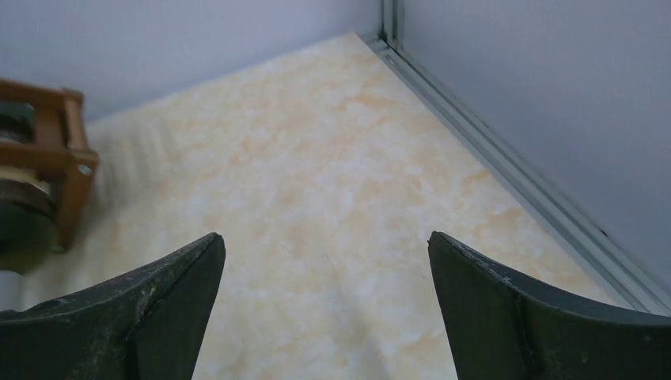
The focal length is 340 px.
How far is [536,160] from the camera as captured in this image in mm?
390

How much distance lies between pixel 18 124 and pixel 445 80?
512 millimetres

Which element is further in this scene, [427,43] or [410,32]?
[410,32]

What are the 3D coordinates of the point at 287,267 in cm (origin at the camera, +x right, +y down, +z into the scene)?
(-4.5, 6.9, 31.7)

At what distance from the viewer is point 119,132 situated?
1.522ft

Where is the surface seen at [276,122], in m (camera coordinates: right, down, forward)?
(-0.076, -0.089, 0.438)

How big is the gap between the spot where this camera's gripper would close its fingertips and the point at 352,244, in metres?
0.18

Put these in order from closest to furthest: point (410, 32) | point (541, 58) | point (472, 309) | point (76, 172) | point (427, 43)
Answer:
point (472, 309), point (76, 172), point (541, 58), point (427, 43), point (410, 32)

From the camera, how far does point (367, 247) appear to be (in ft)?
1.05

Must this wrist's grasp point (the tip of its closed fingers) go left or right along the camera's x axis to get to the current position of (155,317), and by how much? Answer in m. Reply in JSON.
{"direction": "left", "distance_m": 0.044}

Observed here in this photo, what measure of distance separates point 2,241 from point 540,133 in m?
0.51

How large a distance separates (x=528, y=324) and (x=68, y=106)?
0.44 metres

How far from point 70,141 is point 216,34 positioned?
248 mm

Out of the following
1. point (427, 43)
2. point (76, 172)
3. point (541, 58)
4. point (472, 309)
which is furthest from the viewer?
point (427, 43)

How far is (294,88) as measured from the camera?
47.6cm

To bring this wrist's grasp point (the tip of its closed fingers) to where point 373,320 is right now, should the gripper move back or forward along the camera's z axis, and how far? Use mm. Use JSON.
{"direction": "forward", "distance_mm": 131}

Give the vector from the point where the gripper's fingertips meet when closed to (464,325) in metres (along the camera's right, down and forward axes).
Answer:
(0.046, 0.023, -0.038)

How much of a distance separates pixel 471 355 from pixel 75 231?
0.38 metres

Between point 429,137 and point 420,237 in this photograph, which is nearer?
point 420,237

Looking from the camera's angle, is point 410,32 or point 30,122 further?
point 410,32

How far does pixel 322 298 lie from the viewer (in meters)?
0.30

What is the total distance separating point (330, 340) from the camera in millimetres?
274

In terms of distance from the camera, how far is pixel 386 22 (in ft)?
1.81

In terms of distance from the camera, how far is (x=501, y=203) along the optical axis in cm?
33.0

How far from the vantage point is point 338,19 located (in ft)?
1.75

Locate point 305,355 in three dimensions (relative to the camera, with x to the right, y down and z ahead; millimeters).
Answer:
(-24, 129, 270)

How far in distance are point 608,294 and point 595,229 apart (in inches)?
3.76
